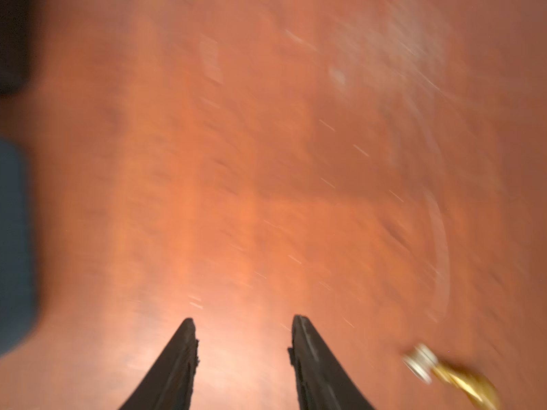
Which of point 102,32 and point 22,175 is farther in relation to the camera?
point 102,32

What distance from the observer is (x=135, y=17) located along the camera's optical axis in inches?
10.22

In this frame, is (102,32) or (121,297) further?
(102,32)

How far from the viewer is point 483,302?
24.8cm

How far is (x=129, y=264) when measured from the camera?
23.2 centimetres

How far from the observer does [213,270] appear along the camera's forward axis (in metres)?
0.236

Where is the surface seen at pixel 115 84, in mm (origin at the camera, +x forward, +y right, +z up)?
(250, -188, 133)

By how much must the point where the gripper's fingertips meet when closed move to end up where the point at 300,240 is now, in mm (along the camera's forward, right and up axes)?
(148, 36, 15)

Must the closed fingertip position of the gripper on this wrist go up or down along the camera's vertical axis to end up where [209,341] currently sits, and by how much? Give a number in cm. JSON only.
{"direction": "down", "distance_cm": 8.0}

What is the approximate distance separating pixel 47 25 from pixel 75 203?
21.7 centimetres

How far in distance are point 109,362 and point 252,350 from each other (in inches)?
5.88

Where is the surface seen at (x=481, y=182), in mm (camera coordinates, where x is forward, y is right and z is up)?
(259, 208, 21)

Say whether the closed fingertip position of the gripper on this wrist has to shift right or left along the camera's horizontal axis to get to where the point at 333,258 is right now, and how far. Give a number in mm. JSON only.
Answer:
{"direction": "right", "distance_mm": 70}

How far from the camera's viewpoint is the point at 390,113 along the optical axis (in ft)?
0.856

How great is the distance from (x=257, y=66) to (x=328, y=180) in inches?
5.67

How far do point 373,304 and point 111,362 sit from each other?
273 millimetres

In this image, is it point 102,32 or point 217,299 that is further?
point 102,32

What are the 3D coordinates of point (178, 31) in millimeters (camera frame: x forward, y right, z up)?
(261, -114, 193)

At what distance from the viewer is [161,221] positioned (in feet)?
0.781

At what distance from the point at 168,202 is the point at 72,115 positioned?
0.154 m

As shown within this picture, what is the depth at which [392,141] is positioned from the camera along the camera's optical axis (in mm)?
258

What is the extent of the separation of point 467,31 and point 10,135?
53.1 cm

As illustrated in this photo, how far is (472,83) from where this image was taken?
268 millimetres

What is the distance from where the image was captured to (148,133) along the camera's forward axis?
24.7 cm

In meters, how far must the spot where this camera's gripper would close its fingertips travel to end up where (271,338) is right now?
0.157
